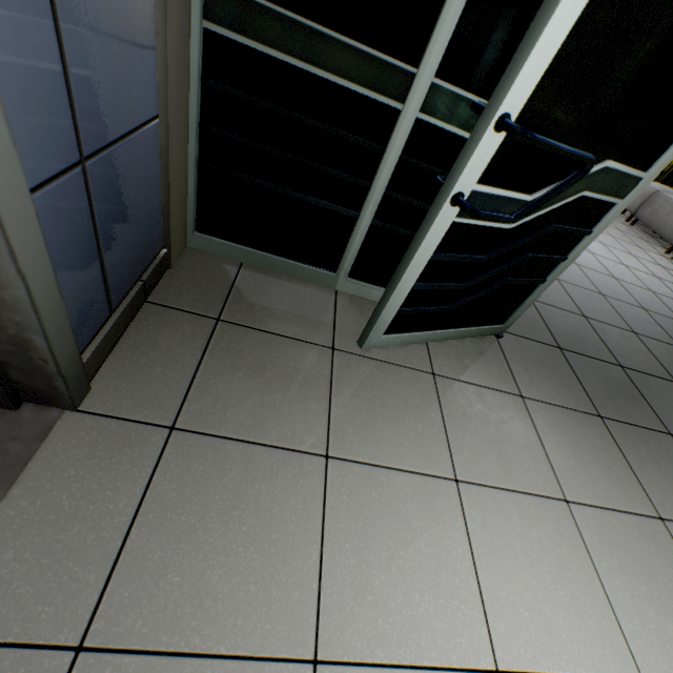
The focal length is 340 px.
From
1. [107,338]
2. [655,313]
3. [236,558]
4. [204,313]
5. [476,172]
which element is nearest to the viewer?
[236,558]

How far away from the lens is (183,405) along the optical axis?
110 cm

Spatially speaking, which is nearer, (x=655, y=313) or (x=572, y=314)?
(x=572, y=314)

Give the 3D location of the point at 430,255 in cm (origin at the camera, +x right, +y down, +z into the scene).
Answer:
(34, -29, 121)

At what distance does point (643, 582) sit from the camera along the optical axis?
1.21m

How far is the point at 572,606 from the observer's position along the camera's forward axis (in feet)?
3.50

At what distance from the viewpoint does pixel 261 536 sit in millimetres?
921

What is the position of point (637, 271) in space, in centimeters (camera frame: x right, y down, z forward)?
(355, -76, 396)

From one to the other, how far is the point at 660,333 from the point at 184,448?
374 cm

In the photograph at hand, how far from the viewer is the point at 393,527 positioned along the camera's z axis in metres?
1.05

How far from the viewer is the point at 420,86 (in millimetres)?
1170

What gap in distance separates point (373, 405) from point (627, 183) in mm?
1336

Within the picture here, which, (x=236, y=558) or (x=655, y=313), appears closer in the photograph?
(x=236, y=558)

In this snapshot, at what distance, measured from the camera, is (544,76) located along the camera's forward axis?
864 mm

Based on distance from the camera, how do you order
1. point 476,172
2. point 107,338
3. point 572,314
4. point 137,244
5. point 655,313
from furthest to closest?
point 655,313 > point 572,314 > point 137,244 > point 107,338 > point 476,172

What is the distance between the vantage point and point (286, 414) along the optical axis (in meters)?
1.20

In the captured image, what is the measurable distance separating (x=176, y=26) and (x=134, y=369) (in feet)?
3.44

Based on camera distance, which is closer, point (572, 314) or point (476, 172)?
point (476, 172)

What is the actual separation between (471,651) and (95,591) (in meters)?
0.95

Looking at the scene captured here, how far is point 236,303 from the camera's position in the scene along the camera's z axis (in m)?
1.49

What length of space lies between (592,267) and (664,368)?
1.46 m

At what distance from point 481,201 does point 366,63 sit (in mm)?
614

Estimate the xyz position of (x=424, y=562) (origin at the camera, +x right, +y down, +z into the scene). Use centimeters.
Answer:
(26, 68, 101)
